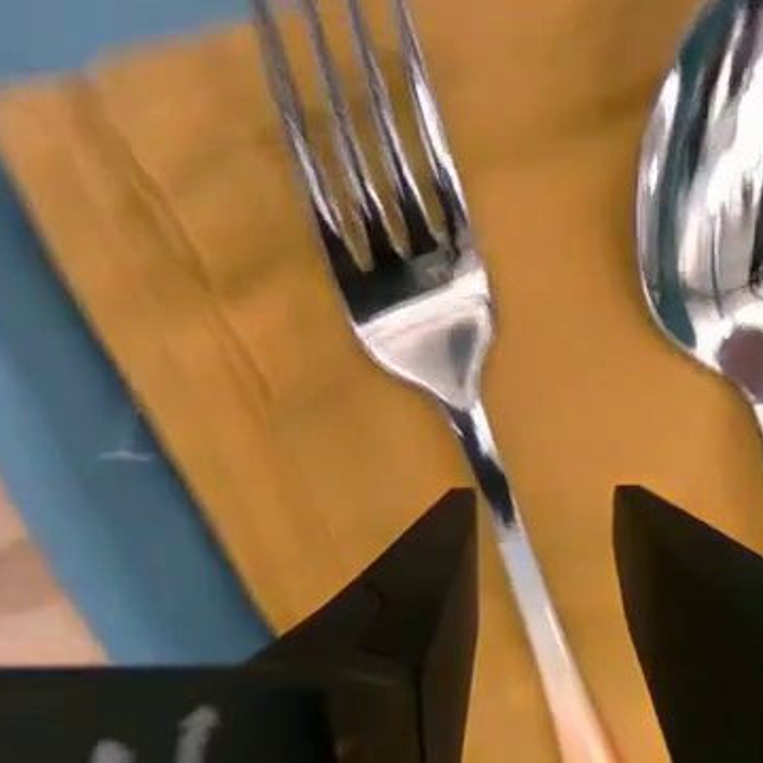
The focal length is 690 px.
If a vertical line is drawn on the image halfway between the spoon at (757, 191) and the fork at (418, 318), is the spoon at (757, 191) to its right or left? Right
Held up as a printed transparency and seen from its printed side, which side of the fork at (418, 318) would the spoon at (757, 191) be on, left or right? Right
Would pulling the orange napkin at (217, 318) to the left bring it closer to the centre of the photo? No
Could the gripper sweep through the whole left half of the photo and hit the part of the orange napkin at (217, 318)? Yes
